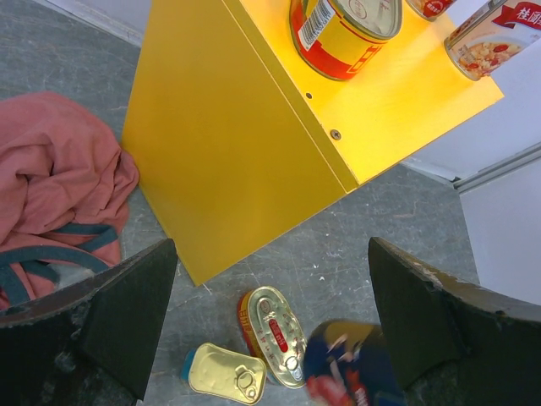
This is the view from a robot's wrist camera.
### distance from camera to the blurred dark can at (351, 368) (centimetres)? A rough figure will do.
22

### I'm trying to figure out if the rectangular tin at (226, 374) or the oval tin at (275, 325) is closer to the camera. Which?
rectangular tin

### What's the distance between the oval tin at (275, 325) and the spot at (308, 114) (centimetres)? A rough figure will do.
35

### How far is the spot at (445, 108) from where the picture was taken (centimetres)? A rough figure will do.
32

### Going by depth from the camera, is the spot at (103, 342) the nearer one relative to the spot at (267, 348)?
Yes

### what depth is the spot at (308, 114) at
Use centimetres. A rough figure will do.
22

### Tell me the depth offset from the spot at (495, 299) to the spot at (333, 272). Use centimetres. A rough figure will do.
54

